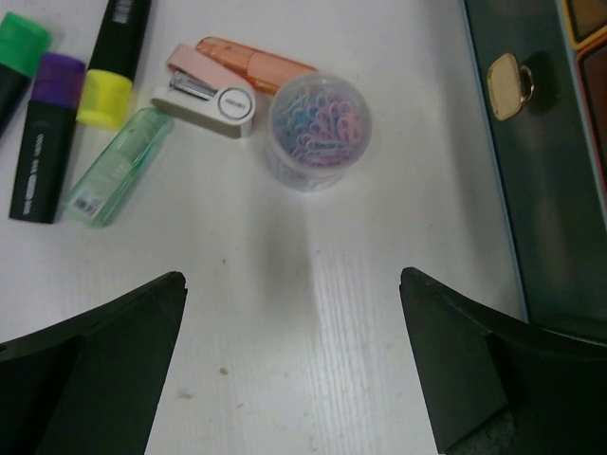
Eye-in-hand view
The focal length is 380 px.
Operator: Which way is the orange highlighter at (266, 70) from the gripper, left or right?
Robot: Compared with the jaws, the orange highlighter at (266, 70) is off to the left.
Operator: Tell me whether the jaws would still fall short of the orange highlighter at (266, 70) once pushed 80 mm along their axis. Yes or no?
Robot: Yes.
